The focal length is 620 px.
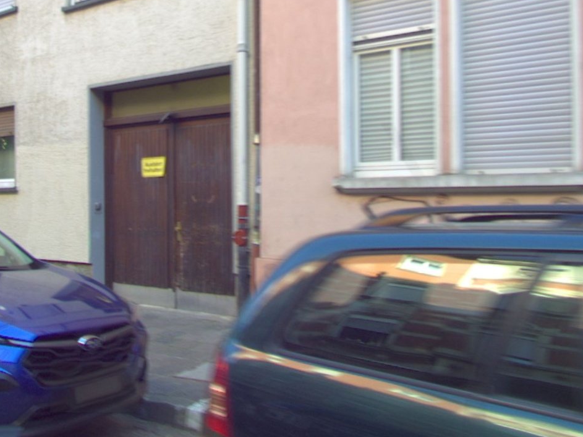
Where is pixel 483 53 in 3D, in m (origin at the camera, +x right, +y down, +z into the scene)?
(1.66, -1.43, 5.83)

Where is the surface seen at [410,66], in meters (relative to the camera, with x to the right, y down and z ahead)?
(1.12, -1.43, 6.23)

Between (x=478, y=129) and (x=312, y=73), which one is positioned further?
(x=312, y=73)

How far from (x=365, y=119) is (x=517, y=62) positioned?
143 centimetres

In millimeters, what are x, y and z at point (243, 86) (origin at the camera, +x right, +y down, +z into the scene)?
(-539, -1430, 6848)

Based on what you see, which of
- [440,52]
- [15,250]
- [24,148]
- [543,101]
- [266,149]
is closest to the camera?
[15,250]

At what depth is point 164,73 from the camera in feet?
25.6

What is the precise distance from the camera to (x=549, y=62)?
5.62m

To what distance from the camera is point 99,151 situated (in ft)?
27.1

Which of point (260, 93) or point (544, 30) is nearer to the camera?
point (544, 30)

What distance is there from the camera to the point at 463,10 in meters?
5.83

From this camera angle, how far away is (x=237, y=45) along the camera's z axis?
701 cm

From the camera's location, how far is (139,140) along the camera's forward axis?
8134 mm

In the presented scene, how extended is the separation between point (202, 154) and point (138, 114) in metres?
1.12

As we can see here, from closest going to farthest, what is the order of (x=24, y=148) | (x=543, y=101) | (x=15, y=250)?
(x=15, y=250) → (x=543, y=101) → (x=24, y=148)

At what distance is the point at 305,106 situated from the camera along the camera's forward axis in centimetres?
647

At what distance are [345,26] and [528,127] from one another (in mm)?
1884

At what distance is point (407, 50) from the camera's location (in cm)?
625

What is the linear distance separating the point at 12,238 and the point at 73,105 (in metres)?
4.05

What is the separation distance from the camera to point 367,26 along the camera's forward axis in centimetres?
628

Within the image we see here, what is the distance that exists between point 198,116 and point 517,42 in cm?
369

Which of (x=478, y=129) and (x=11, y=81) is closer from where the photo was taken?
(x=478, y=129)

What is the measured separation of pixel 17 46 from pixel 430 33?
6.18 metres
